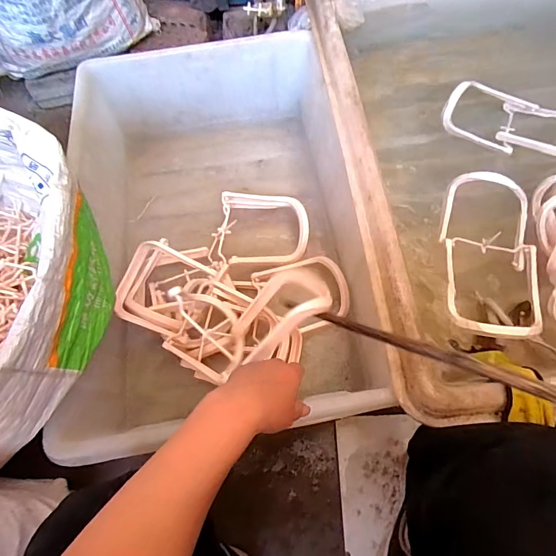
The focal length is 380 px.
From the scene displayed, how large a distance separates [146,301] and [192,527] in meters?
0.610

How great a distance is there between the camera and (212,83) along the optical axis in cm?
94.4

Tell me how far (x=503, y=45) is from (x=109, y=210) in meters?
1.122

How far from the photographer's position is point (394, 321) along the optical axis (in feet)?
1.929

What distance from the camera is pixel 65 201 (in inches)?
20.30

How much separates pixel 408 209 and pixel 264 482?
59.5cm

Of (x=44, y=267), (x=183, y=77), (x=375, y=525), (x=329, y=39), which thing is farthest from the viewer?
(x=183, y=77)

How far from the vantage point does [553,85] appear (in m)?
1.029

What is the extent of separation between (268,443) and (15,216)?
2.163 feet

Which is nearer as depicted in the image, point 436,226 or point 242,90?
point 436,226

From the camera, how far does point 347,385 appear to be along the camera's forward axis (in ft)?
2.605

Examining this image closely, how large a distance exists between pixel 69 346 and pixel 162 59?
0.684 meters

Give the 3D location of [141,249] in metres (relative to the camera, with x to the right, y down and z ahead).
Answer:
(-0.277, -0.058, 0.778)

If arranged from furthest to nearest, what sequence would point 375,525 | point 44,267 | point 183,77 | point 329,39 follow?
point 183,77, point 329,39, point 375,525, point 44,267

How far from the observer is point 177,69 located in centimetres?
89.9

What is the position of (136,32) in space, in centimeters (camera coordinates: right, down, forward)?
(-37.0, -64.0, 99.9)

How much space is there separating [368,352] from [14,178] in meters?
0.777

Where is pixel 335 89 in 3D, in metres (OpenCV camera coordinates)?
(0.119, -0.385, 0.782)

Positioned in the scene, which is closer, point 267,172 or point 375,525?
point 375,525

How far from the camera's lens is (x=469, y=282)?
803mm

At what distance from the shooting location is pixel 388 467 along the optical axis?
28.46 inches

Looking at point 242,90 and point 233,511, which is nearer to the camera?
point 233,511

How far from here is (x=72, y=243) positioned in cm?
53.3
